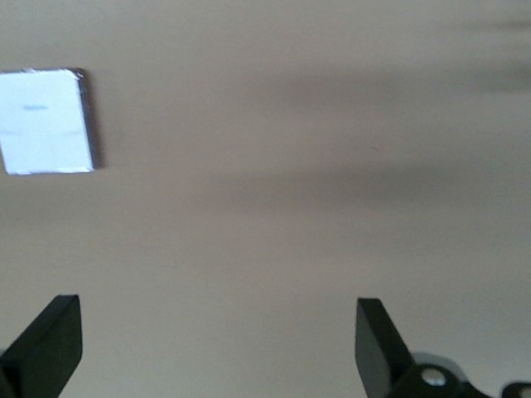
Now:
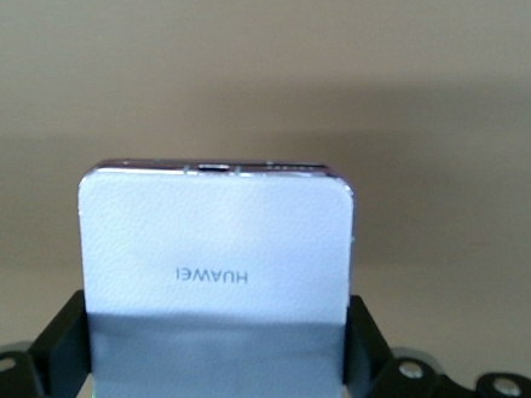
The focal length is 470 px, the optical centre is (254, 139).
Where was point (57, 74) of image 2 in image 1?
[32, 19]
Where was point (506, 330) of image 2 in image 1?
[406, 218]
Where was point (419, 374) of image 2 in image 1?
on the gripper
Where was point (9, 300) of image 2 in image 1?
[7, 204]
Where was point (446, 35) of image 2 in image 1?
out of view
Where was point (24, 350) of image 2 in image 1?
on the gripper
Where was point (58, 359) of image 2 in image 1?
on the gripper
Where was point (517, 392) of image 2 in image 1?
on the gripper
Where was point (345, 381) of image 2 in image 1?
on the gripper
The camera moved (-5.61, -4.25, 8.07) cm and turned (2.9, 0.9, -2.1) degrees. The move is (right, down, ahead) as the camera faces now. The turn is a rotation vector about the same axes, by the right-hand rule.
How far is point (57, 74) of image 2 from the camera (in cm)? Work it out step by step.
Match in image 1: (32, 19)
Lens distortion: small
Without the rotation = (32, 19) rotated by (-2.9, -0.9, 2.1) degrees = (30, 35)
Disparity in y = 35 − 74 = -39 px
Pixels from centre = 35 − 139 = -104 px
Depth = (focal length × move down − pixels from centre × move ahead) / disparity = (470 × (-4.25) − (-104) × 8.07) / (-39) = (-1997.5 − (-839.28)) / (-39) = -1158.22 / (-39) = 29.7 cm
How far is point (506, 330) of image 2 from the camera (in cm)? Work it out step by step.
Match in image 1: (406, 218)
Lens distortion: small
Without the rotation = (406, 218) rotated by (-2.9, -0.9, 2.1) degrees = (396, 248)
Disparity in x = 396 − 506 = -110 px
Pixels from centre = 396 − 254 = 142 px
Depth = (focal length × move right − pixels from centre × move ahead) / disparity = (470 × (-5.61) − 142 × 8.07) / (-110) = (-2636.7 − 1145.94) / (-110) = -3782.64 / (-110) = 34.4 cm
